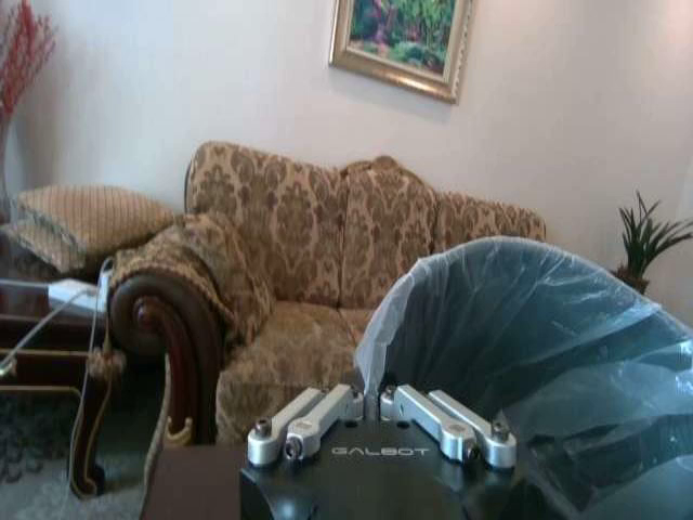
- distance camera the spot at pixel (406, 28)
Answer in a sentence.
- The camera sees the spot at pixel (406, 28) at a depth of 2.06 m.
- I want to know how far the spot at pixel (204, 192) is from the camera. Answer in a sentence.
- From the viewpoint of this photo, the spot at pixel (204, 192) is 1.62 m away.
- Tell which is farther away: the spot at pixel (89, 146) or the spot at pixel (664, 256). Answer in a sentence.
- Comparing the spot at pixel (89, 146) with the spot at pixel (664, 256), the object at greater depth is the spot at pixel (664, 256).
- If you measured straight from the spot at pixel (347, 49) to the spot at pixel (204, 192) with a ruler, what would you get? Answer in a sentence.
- Going straight from the spot at pixel (347, 49) to the spot at pixel (204, 192) covers 1.00 m.
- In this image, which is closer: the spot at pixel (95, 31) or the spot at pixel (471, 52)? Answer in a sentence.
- Of the spot at pixel (95, 31) and the spot at pixel (471, 52), the one in front from the camera's view is the spot at pixel (95, 31).
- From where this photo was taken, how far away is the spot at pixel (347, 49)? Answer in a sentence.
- The distance between the camera and the spot at pixel (347, 49) comes out to 1.99 m.
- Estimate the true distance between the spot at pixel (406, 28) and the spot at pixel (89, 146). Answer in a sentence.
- From the spot at pixel (406, 28) to the spot at pixel (89, 146) it is 1.76 m.
